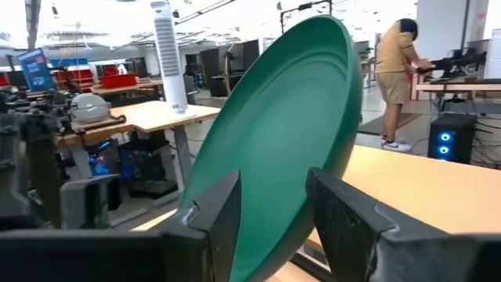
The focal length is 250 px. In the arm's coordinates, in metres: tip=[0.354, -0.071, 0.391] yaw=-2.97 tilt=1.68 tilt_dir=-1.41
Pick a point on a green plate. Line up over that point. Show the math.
Green plate: pixel (282, 131)
Spot straight below the gripper: (282, 238)
Error right in the picture ≈ 0.015 m
Error up in the picture ≈ 0.099 m
Picture right, in the arm's axes = (cos(yaw), sin(yaw)) = (cos(-2.97), sin(-2.97)) = (-0.985, -0.171)
Picture up, in the arm's axes = (-sin(yaw), cos(yaw)) = (0.171, -0.985)
Move = error right × picture right + error up × picture up = 0.015 × (-0.985, -0.171) + 0.099 × (0.171, -0.985) = (0.002, -0.100) m
New position = tip + move = (0.354, -0.071) + (0.002, -0.100) = (0.356, -0.171) m
Length of the move = √(0.002² + (-0.100)²) = 0.100 m
Lined up before the move (within 0.02 m)? 0.100 ≥ 0.02, so no
